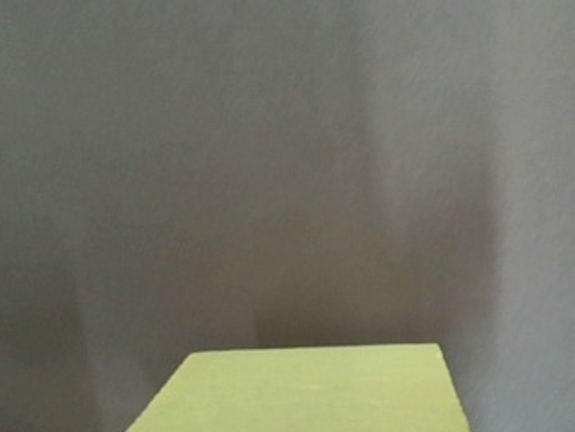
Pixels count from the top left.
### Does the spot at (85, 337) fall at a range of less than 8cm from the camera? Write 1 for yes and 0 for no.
0

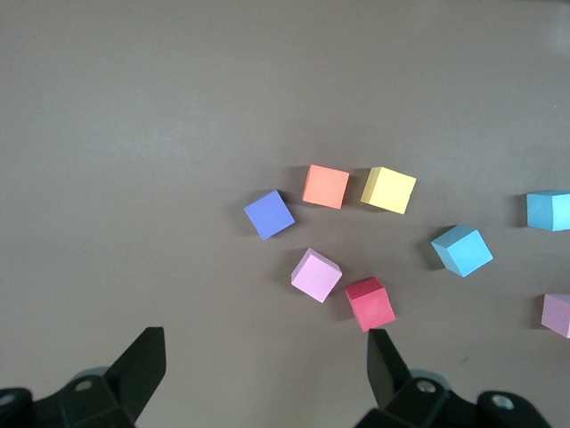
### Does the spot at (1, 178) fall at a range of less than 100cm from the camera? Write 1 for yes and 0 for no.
1

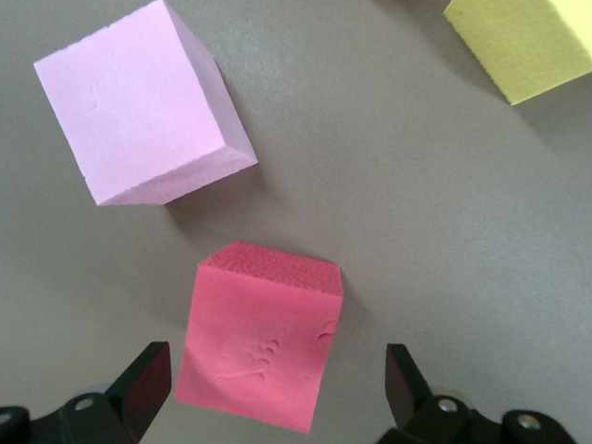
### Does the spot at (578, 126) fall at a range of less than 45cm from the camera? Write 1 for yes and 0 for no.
1

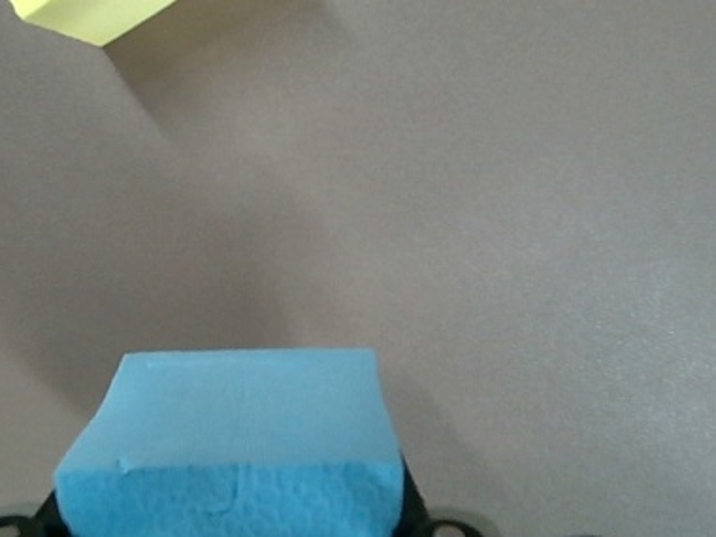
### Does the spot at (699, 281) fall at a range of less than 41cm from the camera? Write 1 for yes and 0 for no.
1

